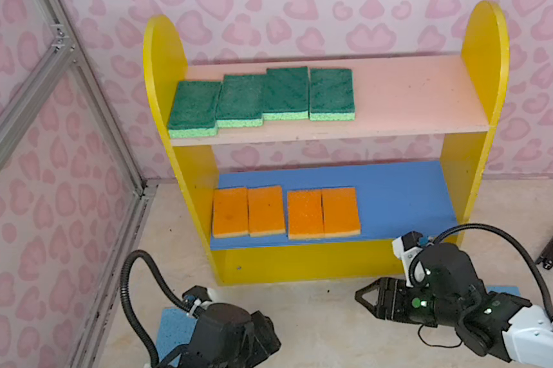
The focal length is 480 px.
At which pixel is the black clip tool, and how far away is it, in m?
(552, 254), 1.050 m
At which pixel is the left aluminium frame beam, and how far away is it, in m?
(34, 91), 0.826 m
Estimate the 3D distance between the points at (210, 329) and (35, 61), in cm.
65.4
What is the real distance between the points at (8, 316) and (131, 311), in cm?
40.9
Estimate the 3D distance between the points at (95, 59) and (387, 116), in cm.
66.2
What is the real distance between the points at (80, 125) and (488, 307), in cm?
90.4
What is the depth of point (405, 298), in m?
0.749
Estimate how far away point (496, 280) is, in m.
1.040
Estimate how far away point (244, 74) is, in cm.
79.2
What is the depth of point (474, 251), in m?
1.087
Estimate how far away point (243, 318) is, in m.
0.611
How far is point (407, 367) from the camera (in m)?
0.918
